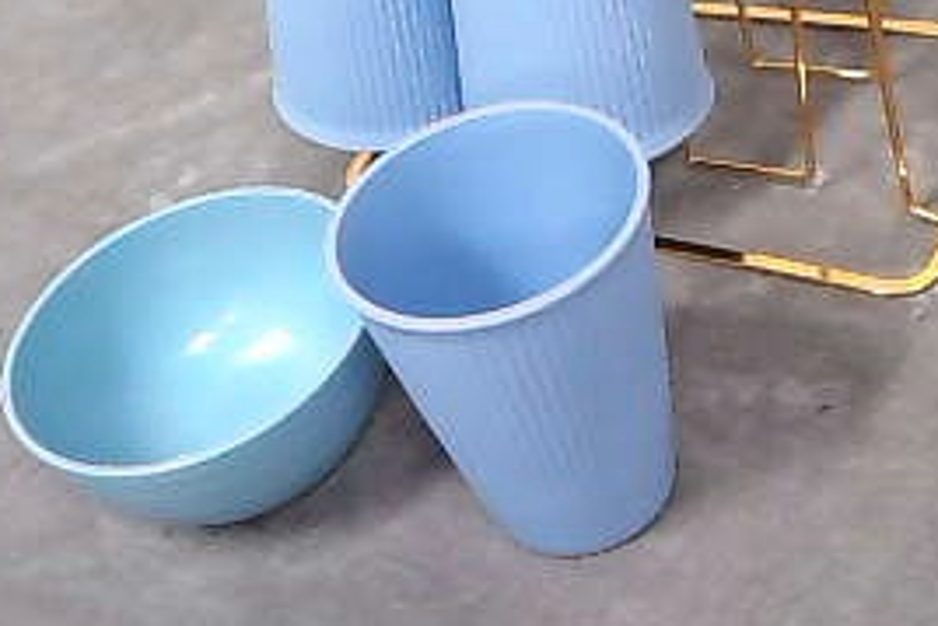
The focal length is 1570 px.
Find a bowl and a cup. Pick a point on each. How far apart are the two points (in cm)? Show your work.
Bowl: pixel (190, 368), depth ≈ 52.0 cm
Cup: pixel (495, 239), depth ≈ 42.8 cm
Gap across the image ≈ 10.5 cm
Depth gap = 52.0 − 42.8 = 9.2 cm
Distance = √(gap across the image² + depth gap²) = √(10.5² + 9.2²) = 14.0 cm
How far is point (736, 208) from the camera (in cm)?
52.6
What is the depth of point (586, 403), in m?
0.393
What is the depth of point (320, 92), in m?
0.528
